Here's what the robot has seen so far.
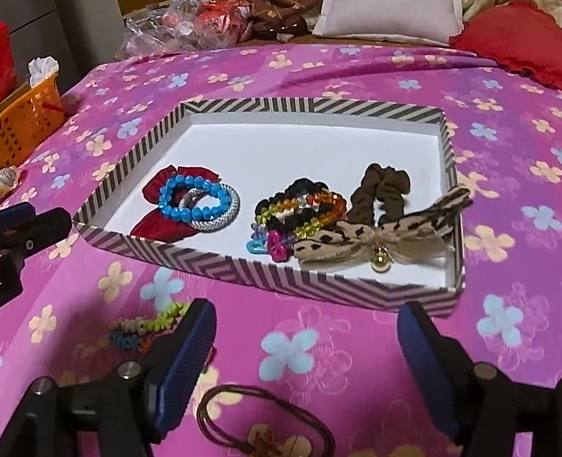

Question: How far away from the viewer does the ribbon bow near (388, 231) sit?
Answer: 21.4 centimetres

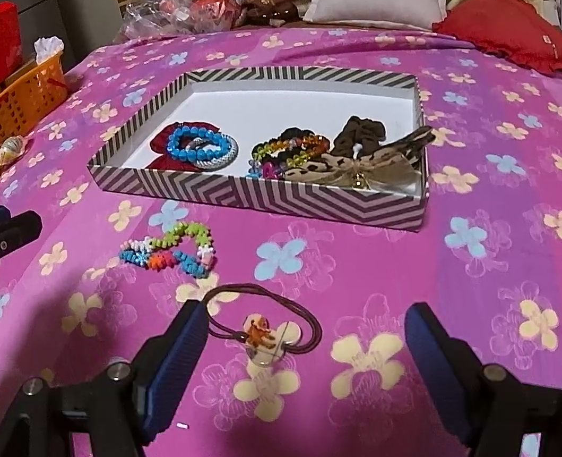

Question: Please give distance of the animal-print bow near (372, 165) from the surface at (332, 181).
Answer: 3.6 centimetres

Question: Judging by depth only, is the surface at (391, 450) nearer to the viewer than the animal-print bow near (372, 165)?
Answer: Yes

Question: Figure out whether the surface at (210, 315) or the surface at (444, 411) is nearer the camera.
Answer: The surface at (444, 411)

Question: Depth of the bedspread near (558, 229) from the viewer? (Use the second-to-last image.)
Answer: 20.6 centimetres

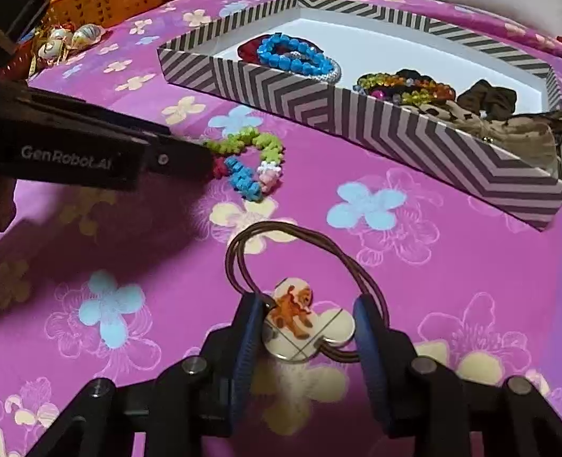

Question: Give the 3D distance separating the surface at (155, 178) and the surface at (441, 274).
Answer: 16.4 centimetres

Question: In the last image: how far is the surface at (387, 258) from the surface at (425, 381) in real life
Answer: 7.9 centimetres

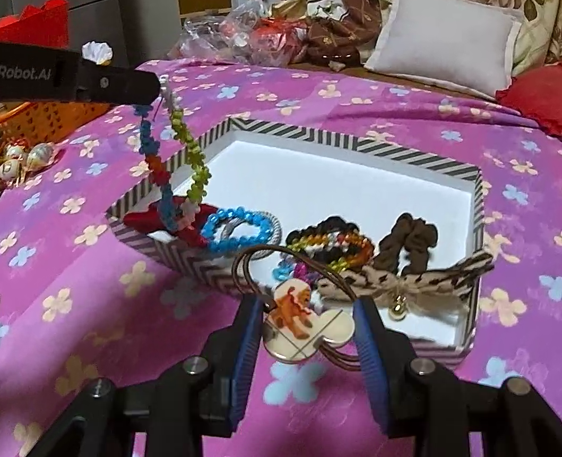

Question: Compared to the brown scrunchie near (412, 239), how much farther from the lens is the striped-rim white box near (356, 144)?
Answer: 11.3 centimetres

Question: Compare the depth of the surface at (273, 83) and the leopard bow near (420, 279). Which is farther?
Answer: The surface at (273, 83)

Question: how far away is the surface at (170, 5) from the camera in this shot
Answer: 126.5 centimetres

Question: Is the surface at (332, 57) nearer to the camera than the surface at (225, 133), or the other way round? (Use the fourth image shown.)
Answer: The surface at (225, 133)

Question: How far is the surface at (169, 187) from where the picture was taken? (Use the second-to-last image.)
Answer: 17.8 centimetres

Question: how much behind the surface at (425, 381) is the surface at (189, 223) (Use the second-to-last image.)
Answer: 9.6 centimetres

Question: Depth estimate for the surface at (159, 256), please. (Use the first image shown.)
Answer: 23.6 centimetres

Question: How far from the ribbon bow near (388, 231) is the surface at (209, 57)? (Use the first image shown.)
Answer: 65.3 centimetres

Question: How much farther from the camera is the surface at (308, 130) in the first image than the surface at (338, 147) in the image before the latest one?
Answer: 16.2 centimetres

